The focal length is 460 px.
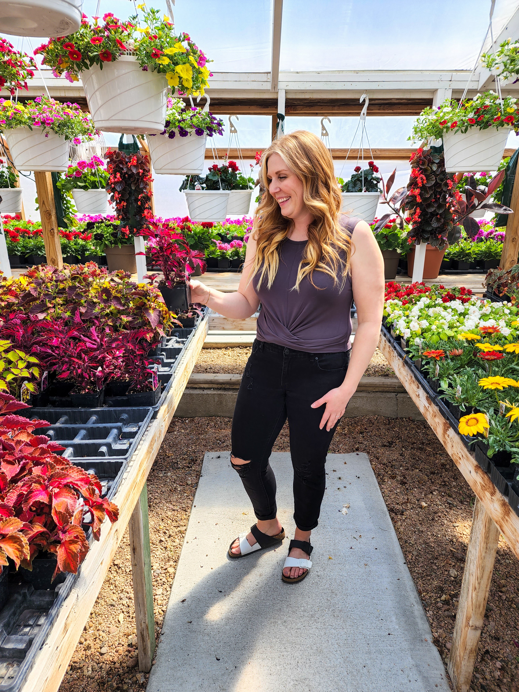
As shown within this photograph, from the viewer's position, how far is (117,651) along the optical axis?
5.19 feet

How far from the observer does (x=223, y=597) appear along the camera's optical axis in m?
1.74

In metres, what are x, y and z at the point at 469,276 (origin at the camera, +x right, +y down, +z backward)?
(2.37, -0.79, -5.18)

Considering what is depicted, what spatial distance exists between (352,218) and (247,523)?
57.3 inches

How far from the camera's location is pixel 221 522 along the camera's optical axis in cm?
215

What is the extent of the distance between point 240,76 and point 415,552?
379 cm

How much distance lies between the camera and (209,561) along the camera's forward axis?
6.31ft

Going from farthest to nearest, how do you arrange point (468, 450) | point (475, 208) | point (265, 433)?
point (475, 208), point (265, 433), point (468, 450)

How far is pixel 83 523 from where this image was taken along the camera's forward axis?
0.90 m

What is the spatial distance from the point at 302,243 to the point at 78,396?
86 centimetres

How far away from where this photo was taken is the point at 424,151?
279cm

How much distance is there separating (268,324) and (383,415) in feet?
6.13

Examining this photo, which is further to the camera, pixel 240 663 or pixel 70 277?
pixel 70 277

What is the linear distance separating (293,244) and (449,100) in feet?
5.27

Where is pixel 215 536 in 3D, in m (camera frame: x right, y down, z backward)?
(-0.20, 0.86, -2.06)

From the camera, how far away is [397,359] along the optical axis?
234 centimetres

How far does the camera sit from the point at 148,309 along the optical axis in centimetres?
163

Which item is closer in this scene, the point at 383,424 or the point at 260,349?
the point at 260,349

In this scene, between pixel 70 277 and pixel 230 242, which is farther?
pixel 230 242

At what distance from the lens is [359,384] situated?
3150 millimetres

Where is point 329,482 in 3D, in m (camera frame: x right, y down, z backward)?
(0.37, 0.73, -2.45)

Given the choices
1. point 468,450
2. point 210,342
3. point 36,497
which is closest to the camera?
point 36,497

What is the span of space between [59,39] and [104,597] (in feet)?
6.67
